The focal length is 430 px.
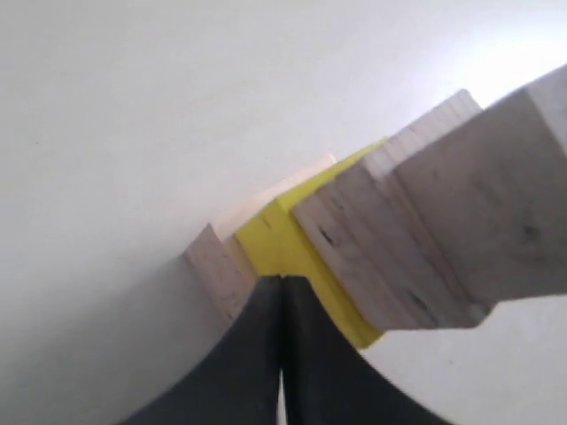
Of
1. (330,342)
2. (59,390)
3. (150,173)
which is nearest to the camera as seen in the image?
(330,342)

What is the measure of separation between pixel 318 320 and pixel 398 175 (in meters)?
0.044

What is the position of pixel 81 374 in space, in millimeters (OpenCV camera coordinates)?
(-106, 97, 234)

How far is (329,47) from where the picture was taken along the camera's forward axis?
14.34 inches

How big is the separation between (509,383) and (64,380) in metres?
0.308

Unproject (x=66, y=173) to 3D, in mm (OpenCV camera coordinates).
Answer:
(-128, -12, 260)

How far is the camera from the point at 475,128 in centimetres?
8.8

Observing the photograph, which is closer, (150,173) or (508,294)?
(508,294)

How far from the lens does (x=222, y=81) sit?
1.040 ft

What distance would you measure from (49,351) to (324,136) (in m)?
0.226

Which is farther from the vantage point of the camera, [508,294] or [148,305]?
[148,305]

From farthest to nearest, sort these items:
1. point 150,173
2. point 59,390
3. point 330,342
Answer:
point 150,173, point 59,390, point 330,342

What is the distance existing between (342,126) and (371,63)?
0.072 metres

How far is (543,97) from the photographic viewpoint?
79mm

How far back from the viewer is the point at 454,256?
109 millimetres

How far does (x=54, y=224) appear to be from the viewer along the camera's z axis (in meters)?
0.249

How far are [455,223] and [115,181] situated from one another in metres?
0.219

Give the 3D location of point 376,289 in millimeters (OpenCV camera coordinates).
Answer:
(29, 30, 134)

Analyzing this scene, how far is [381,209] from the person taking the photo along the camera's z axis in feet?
0.372

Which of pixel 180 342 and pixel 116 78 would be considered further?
pixel 116 78

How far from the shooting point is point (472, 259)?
105 mm

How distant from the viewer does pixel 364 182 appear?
4.47 inches

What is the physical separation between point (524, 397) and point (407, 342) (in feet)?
0.361
